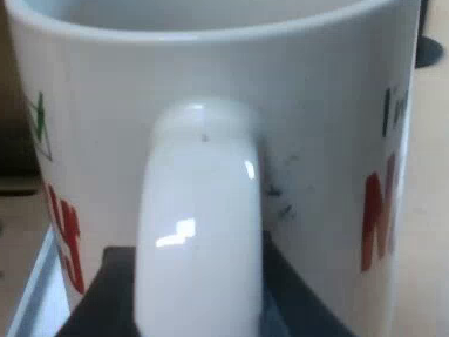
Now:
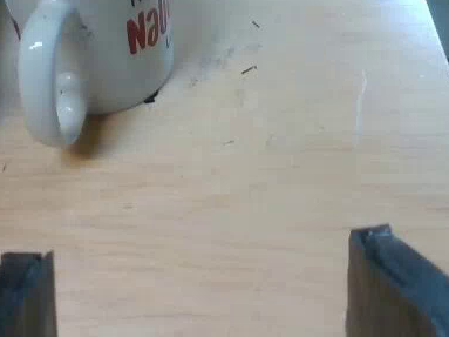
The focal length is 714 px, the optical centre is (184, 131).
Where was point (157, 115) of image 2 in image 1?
out of view
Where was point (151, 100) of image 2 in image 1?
out of view
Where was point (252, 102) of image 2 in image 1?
out of view
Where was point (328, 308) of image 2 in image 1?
out of view
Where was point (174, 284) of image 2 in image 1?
out of view
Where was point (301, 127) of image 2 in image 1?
out of view
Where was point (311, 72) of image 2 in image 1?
out of view
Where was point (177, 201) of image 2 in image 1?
out of view
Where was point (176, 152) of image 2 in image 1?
out of view
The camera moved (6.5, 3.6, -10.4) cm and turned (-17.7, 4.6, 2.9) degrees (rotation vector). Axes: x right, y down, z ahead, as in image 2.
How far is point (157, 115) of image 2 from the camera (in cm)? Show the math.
Same point in image 1: out of view, so can't triangulate
Depth ≈ 37.8 cm
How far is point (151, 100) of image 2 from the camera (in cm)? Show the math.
Same point in image 1: out of view, so can't triangulate
Depth ≈ 38.4 cm
